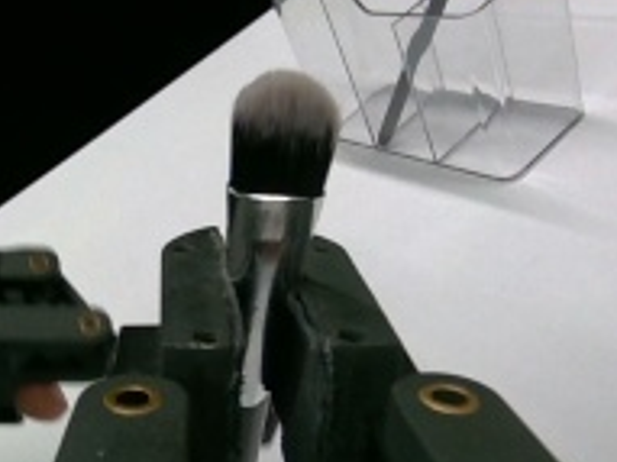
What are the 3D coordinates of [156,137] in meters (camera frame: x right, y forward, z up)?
(-0.113, 0.511, 0.070)

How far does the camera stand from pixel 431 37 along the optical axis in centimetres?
30.9

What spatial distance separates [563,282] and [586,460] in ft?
0.249

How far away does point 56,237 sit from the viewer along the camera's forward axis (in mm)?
448

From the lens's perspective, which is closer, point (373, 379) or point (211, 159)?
point (373, 379)

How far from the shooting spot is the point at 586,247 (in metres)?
0.294

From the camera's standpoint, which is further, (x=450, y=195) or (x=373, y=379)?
(x=450, y=195)

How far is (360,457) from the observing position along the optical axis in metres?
0.082

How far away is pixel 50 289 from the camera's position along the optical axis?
0.165m

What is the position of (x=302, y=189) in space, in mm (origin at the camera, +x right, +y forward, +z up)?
(-1, 83, 5)

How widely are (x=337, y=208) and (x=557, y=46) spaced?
4.78 inches

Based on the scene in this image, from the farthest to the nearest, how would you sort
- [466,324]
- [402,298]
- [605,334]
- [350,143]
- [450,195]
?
[350,143]
[450,195]
[402,298]
[466,324]
[605,334]

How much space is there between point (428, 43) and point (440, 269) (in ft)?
0.315

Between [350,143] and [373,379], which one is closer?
[373,379]

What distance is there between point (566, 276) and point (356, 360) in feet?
0.744

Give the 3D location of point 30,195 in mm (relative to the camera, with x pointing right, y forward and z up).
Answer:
(-213, 515, 28)

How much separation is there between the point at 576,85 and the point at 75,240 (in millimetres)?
293

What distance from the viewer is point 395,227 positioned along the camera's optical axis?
341 mm

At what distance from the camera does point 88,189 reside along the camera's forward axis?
48.7cm

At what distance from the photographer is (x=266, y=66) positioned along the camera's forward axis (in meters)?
0.538

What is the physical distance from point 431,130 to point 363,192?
0.046 metres

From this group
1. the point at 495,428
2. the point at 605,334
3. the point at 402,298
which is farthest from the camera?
the point at 402,298

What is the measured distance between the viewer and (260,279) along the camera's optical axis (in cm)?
9.1
